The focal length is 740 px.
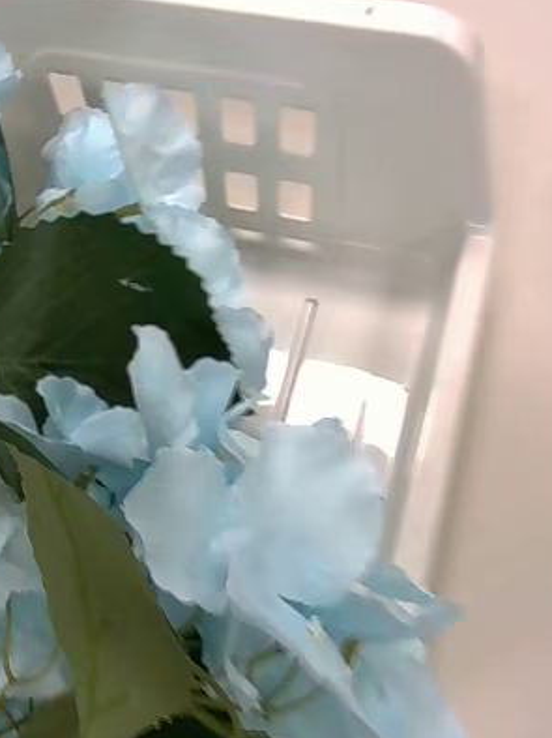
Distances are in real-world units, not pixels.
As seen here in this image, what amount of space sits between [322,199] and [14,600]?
0.707ft

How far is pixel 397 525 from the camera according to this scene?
278 millimetres

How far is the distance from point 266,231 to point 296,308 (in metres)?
0.042

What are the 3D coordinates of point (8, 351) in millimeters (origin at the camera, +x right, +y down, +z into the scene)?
(-79, -5, 211)

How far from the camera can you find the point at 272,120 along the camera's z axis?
0.306m

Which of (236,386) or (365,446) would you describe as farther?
(365,446)

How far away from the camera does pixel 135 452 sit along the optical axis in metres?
0.194

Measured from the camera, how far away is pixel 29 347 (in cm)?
21.3

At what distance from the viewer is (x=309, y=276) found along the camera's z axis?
0.351m

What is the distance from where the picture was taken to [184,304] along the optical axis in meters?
0.231

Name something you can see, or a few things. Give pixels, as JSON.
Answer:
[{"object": "blue flowers", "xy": [272, 536]}]

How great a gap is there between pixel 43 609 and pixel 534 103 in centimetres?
34.8

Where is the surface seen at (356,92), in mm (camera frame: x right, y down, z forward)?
(29, -102, 287)

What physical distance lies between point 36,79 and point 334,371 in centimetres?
17.8

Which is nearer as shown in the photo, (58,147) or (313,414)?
(58,147)

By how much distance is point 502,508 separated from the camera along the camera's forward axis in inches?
12.40

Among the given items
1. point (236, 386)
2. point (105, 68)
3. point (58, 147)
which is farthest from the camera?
point (105, 68)

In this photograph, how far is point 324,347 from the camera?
1.104ft
